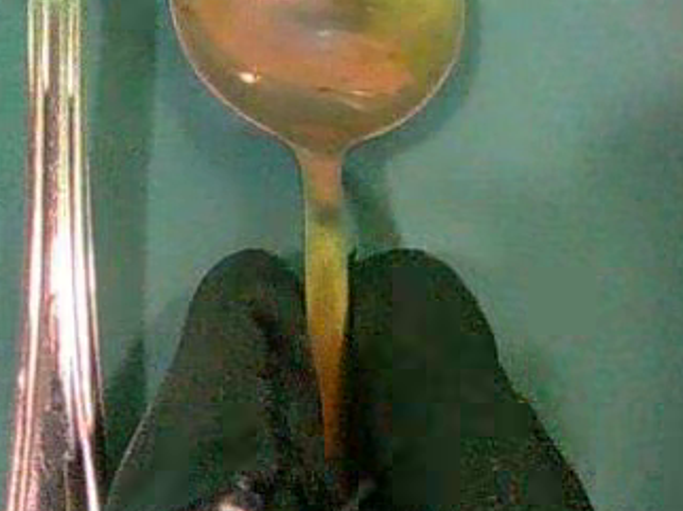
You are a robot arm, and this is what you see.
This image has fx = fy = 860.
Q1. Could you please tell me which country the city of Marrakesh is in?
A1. Morocco

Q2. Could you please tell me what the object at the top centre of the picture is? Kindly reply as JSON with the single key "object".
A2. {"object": "spoon"}

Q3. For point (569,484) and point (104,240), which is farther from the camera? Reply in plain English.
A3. My answer is point (104,240).

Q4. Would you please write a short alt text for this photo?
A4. A metal spoon between two dark gripper fingers over a green surface, with a shiny metal handle at the left.

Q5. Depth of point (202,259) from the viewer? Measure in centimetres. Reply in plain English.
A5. Point (202,259) sits about 10.0 centimeters away.

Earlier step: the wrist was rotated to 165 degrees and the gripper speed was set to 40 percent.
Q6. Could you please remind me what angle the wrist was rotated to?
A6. The wrist was rotated to 165 degrees.

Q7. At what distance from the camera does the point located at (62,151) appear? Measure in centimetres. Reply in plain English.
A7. Depth: 9.4 centimeters.

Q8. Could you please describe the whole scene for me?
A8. A metal spoon with a rounded bowl points upward between two dark gripper fingers, above a plain green surface. Along the left edge lies a shiny, grooved metal handle whose ends are out of view. The picture is rather grainy, and the bowl of the spoon is cut off at the top.

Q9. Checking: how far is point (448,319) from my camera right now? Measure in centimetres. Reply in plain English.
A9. Roughly 8.4 centimeters from the viewpoint.

